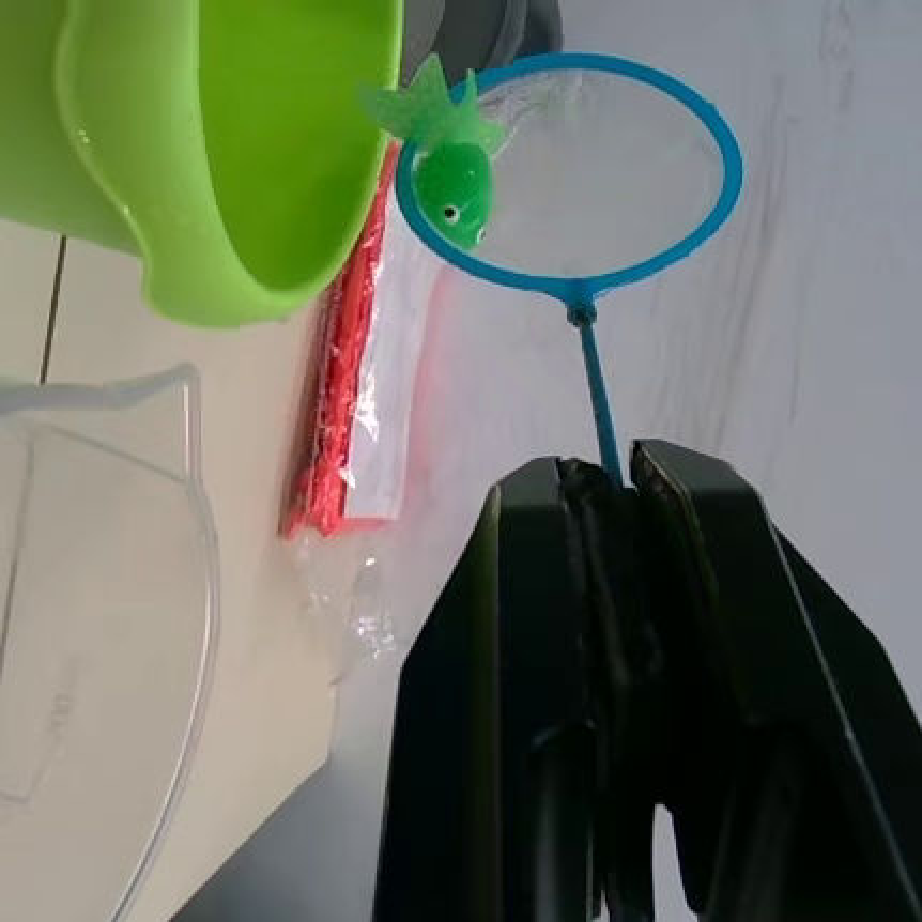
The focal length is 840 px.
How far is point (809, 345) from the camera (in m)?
0.637
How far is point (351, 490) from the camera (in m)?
0.537
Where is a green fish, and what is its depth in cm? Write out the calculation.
Position in the image: (458, 140)
Edges: (415, 171), (500, 126)
Size in pixels = sqrt((500 - 415)^2 + (171 - 126)^2) = 96 px
Real size ≈ 2.1 cm
Depth = focal length * real size / size in pixels = 840 * 2.1 / 96 = 18.4 cm
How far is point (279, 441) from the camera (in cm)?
47.2
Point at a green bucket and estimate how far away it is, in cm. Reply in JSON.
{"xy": [197, 137], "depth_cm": 14.0}
